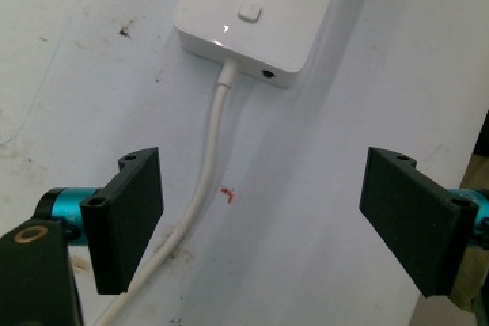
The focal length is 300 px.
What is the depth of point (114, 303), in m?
0.20
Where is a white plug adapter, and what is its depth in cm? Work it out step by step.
Position in the image: (257, 31)
Endpoints: (182, 43), (313, 43)
Apparent span = 313 − 182 = 131 px
Actual span ≈ 8.3 cm
Depth = focal length × actual span / apparent span = 300 × 8.3 / 131 = 19.0 cm
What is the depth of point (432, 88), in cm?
20.6
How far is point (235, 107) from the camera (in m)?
0.20
